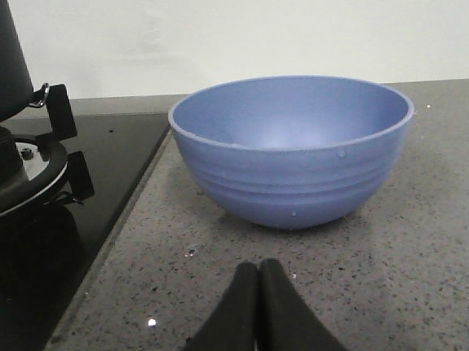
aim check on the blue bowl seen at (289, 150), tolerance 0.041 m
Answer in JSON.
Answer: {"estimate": true}
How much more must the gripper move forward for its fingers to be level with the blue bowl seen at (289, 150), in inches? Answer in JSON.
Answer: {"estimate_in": 3.2}
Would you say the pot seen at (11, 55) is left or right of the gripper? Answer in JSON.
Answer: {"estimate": "left"}
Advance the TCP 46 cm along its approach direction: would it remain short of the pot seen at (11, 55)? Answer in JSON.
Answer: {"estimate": false}
